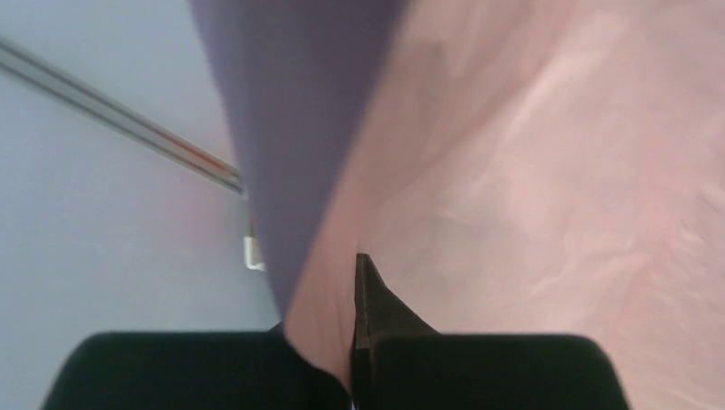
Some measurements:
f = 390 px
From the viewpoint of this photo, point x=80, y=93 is 52 cm away.
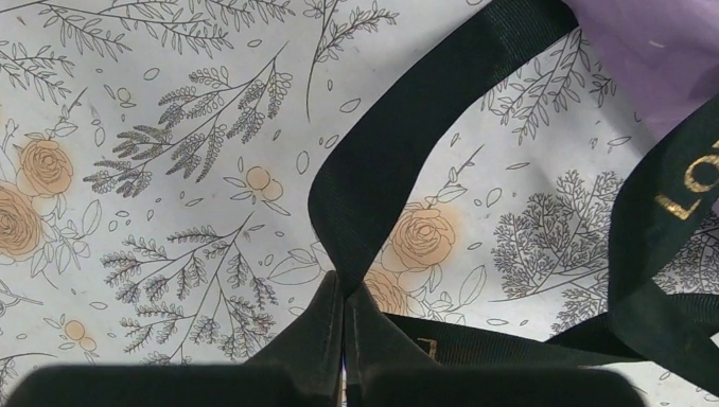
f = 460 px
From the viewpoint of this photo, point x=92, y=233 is 22 cm away.
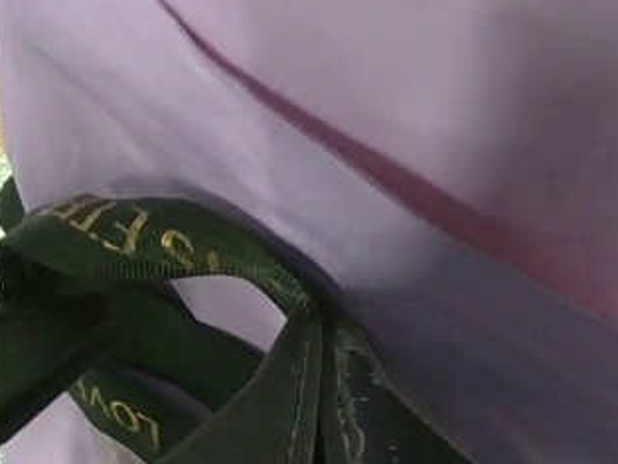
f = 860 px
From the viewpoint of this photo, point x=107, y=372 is 20 cm away.
